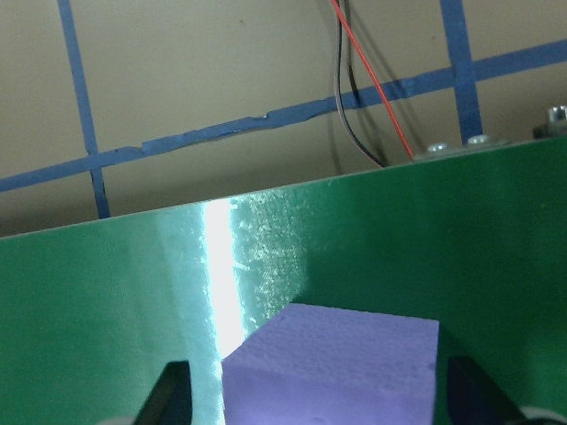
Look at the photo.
Q1. Where in the image do you see the purple block, and how far from the camera (in inches)?
A1. (328,371), 5 inches

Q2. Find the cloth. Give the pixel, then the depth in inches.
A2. Not in the image.

Q3. Based on this photo, what's the distance between pixel (3,130) and pixel (274,243)? Round it.
A3. 10 inches.

